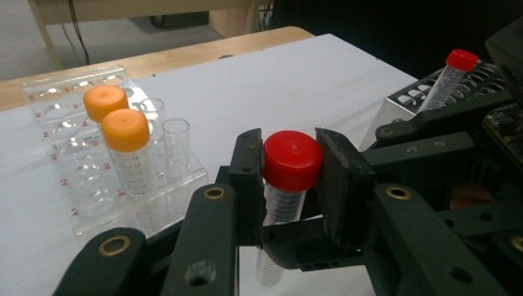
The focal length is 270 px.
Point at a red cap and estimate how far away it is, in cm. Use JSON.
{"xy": [292, 151], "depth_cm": 9.6}
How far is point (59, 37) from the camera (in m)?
1.732
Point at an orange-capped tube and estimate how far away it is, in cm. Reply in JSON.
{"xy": [123, 123], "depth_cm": 12.7}
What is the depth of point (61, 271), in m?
0.186
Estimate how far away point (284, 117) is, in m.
0.350
